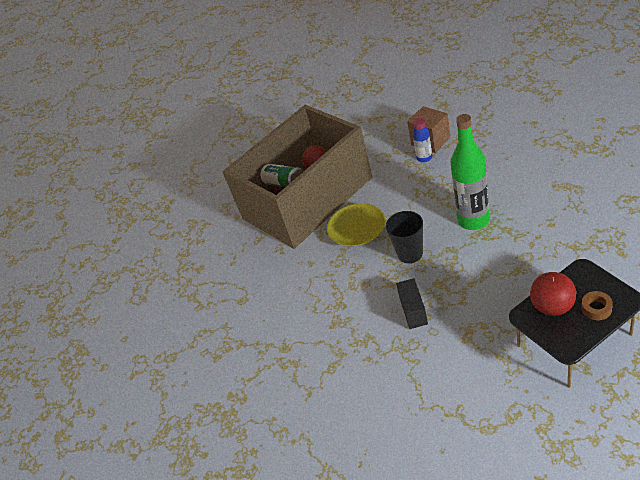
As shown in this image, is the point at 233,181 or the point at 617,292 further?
the point at 233,181

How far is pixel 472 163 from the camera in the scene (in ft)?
5.028

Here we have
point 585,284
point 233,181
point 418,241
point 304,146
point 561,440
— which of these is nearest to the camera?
point 561,440

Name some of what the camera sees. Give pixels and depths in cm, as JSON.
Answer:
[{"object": "plate", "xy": [356, 224], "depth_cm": 176.5}]

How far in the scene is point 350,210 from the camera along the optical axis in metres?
1.785

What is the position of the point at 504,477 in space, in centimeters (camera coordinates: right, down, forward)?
(32.7, 42.0, 125.8)

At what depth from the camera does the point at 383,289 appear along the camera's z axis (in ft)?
5.281

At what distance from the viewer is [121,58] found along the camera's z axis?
2637mm

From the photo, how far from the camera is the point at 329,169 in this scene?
1735 mm

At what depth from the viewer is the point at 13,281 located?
1.913 metres

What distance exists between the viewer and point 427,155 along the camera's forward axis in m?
1.857

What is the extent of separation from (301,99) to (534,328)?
115.0cm

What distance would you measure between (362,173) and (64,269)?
2.737 ft

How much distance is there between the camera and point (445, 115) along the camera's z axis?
6.084 feet

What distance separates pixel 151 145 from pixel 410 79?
2.693ft

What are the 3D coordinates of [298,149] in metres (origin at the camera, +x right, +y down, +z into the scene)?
(-0.058, -0.243, 1.909)

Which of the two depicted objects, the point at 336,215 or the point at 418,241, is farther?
the point at 336,215

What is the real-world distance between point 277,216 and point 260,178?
0.626 feet
